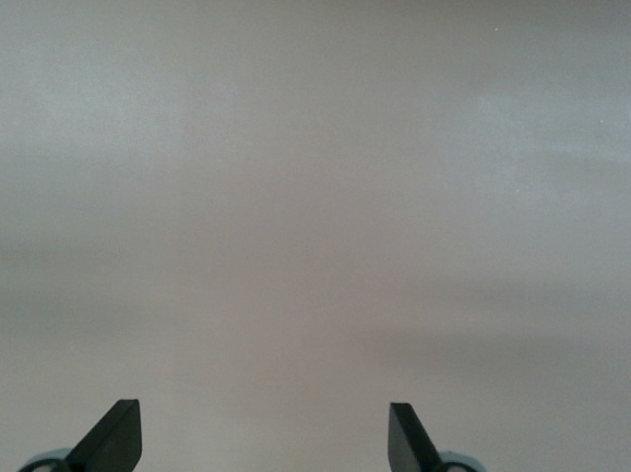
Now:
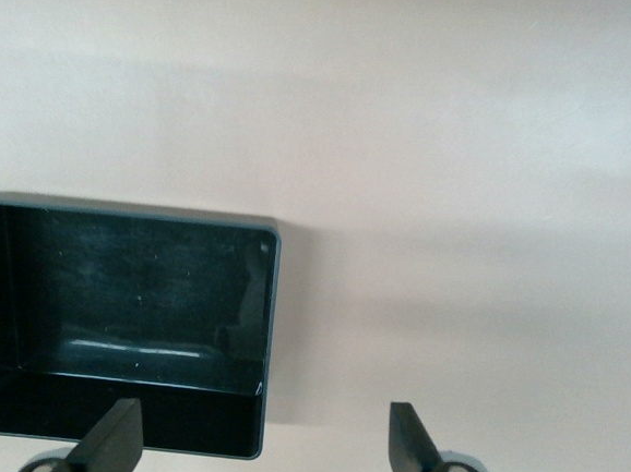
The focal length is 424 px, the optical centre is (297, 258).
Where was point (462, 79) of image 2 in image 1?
[438, 73]
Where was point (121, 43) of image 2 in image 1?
[159, 47]
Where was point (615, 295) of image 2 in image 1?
[580, 259]
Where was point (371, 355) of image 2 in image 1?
[368, 315]
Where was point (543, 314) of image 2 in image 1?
[518, 276]
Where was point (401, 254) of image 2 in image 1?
[391, 223]
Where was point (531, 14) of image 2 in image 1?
[492, 22]
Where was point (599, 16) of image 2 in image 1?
[548, 23]
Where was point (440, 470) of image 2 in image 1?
on the gripper
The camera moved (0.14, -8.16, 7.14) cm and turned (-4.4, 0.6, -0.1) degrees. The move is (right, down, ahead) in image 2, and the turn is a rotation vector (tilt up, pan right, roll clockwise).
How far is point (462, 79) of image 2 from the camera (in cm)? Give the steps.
Match in image 1: (438, 73)
Lens distortion: small
Without the rotation = (438, 73) rotated by (4.4, -0.6, 0.1) degrees = (439, 34)
Disparity in y = 34 - 79 = -45 px
Pixels from centre = 34 - 258 = -224 px
Depth = (focal length * move down - pixels from centre * move ahead) / disparity = (424 * (-8.16) - (-224) * 7.14) / (-45) = (-3459.84 - (-1599.36)) / (-45) = -1860.48 / (-45) = 41.3 cm
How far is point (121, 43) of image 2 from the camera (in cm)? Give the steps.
Match in image 1: (159, 47)
Lens distortion: small
Without the rotation = (159, 47) rotated by (4.4, -0.6, 0.1) degrees = (148, 4)
Disparity in y = 4 - 43 = -39 px
Pixels from centre = 4 - 258 = -254 px
Depth = (focal length * move down - pixels from centre * move ahead) / disparity = (424 * (-8.16) - (-254) * 7.14) / (-39) = (-3459.84 - (-1813.56)) / (-39) = -1646.28 / (-39) = 42.2 cm
